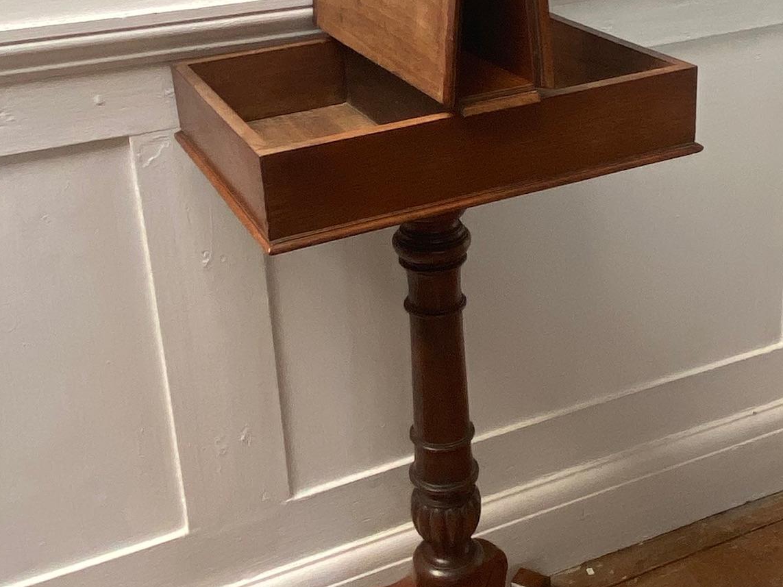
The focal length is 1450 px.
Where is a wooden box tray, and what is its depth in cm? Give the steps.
Pixel: (408, 146)
Edge pixels: (187, 151), (693, 114)
Apparent span = √((693 - 187)² + (151 - 114)²) = 507 px
True span ≈ 40.2 cm
Depth = focal length · true span / apparent span = 1450 · 40.2 / 507 = 115.0 cm
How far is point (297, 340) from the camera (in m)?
1.494
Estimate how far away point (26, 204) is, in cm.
132.9
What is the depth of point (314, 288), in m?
1.484
